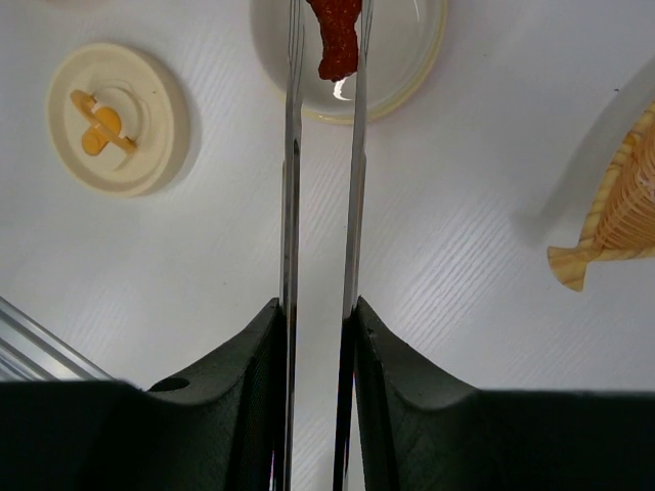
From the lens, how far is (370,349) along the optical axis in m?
0.096

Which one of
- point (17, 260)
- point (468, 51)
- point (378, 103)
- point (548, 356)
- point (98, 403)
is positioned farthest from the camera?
point (17, 260)

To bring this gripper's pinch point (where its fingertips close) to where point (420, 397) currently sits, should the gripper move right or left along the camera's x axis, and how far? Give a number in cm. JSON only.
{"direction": "right", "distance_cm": 1.9}

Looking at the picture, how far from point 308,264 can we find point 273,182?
0.225ft

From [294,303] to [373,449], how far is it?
25.1cm

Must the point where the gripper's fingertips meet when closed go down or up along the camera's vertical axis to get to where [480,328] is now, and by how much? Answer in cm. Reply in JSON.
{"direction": "down", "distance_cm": 4.0}

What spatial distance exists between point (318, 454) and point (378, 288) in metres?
0.169

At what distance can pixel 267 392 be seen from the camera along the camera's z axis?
0.092m

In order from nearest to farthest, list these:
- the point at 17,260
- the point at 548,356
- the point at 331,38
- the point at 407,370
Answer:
the point at 407,370
the point at 331,38
the point at 548,356
the point at 17,260

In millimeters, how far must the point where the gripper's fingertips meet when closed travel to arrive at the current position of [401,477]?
92

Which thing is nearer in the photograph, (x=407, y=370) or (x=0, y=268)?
(x=407, y=370)

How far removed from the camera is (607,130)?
254mm

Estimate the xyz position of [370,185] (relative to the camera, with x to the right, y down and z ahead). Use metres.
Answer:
(0.032, -0.046, 0.292)

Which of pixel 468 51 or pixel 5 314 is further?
pixel 5 314

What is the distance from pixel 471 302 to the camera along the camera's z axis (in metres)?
0.298

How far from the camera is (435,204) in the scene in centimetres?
28.6

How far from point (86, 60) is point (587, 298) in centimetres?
40.6

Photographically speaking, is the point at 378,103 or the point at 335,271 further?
the point at 335,271

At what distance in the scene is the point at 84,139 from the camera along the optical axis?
310 millimetres

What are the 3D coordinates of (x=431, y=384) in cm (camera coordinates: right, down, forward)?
(1.9, 2.5, 7.5)

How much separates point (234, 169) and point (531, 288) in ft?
0.779

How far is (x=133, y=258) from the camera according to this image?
347 millimetres

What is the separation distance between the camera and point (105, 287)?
36.1 centimetres

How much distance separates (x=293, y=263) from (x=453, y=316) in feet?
0.425

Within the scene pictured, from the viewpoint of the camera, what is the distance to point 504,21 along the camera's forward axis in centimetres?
25.1

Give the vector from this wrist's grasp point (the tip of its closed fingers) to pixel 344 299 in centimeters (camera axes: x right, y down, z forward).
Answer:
(1.6, 1.7, 14.7)

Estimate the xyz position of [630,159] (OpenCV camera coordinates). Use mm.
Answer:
(176, -52, 229)
